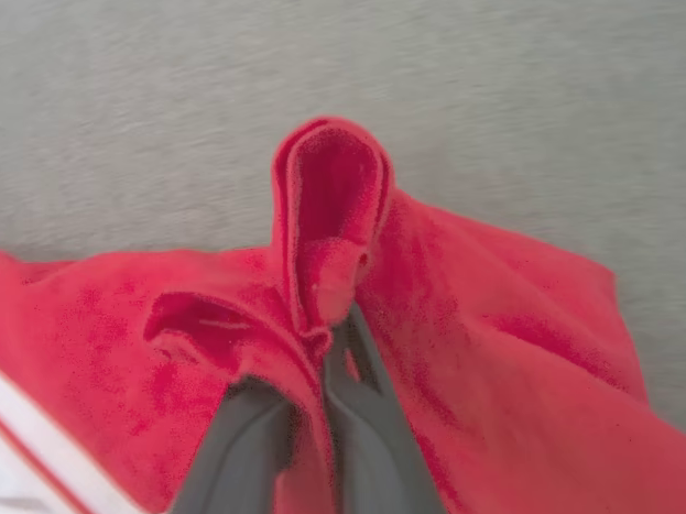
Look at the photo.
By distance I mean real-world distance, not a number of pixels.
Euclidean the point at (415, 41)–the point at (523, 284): 4.8 in
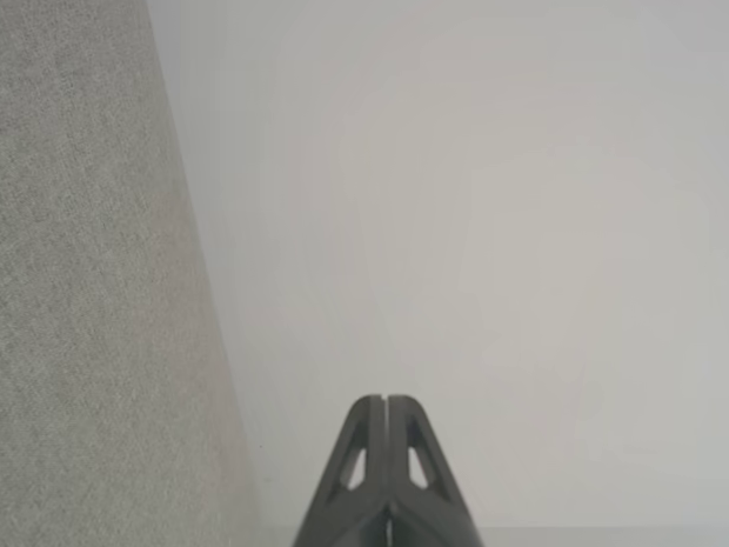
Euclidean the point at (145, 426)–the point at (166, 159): 6.3 in
